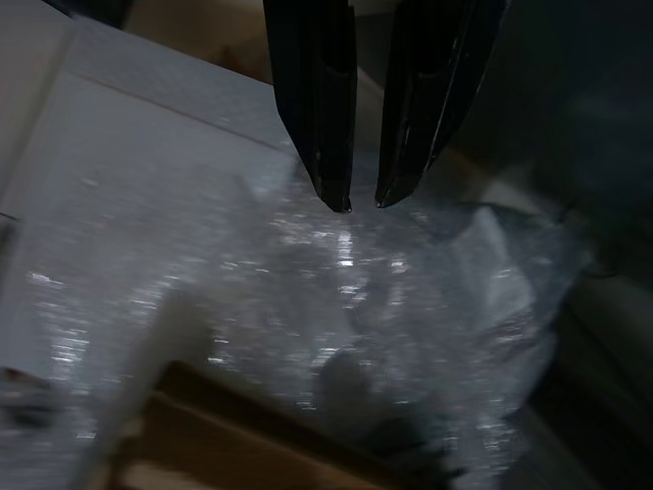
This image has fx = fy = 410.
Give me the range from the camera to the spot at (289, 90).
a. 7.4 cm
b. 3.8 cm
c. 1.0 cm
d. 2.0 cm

a

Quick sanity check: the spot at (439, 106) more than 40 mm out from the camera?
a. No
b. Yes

b

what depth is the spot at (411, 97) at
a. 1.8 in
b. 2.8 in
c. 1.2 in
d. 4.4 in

b

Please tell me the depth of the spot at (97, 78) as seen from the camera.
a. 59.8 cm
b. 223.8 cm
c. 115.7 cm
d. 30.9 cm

d

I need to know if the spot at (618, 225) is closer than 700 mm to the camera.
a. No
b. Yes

a

